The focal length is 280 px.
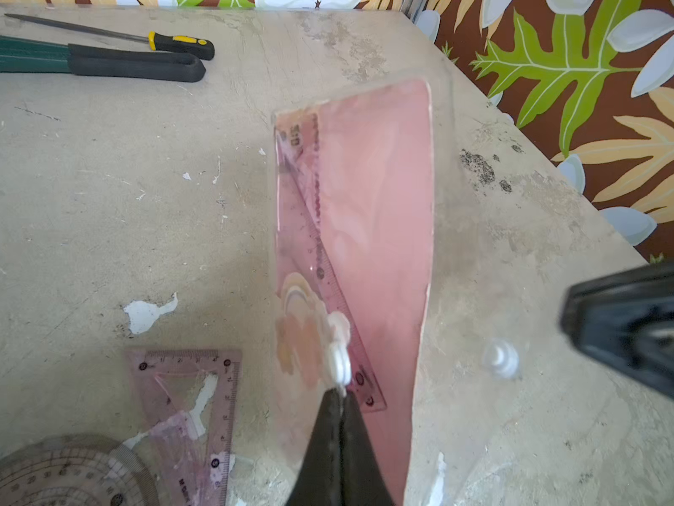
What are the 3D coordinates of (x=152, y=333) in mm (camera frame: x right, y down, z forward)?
(-116, 48, 182)

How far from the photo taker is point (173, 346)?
18.2 centimetres

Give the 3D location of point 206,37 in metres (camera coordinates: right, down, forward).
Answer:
(-0.153, -0.236, 0.331)

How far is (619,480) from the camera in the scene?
0.228m

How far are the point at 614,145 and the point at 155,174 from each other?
24.00 inches

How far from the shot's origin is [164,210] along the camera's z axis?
0.221m

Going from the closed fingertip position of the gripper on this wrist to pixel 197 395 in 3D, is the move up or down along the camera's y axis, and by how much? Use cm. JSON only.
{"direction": "down", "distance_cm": 3.2}

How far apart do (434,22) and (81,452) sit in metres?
0.762

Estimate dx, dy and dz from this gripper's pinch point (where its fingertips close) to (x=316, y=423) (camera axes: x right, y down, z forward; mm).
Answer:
(-7, -6, -18)

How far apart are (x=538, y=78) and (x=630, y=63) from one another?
0.114m

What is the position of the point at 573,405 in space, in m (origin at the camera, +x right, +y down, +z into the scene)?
(0.208, 0.125, 0.247)

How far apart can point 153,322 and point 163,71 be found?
0.229 metres

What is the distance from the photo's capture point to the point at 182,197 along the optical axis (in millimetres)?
230

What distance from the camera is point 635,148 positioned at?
1.331ft

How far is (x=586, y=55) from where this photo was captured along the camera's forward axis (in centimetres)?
41.0

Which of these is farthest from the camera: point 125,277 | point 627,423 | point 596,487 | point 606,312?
point 627,423

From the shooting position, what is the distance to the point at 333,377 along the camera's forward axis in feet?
0.270

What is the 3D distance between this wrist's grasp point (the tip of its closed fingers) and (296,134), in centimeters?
9.4

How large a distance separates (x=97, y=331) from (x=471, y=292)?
0.291 meters

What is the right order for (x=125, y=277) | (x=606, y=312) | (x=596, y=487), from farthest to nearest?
(x=596, y=487), (x=125, y=277), (x=606, y=312)

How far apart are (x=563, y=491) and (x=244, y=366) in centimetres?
25.1

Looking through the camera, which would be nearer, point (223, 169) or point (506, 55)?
point (223, 169)

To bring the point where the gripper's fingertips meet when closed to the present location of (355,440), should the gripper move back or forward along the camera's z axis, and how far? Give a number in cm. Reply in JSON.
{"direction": "back", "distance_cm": 2.4}

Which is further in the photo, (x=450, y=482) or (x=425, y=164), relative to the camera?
(x=450, y=482)

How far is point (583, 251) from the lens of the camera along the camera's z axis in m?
0.354

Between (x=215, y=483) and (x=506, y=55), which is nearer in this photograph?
(x=215, y=483)

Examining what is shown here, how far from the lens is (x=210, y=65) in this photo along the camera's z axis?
311mm
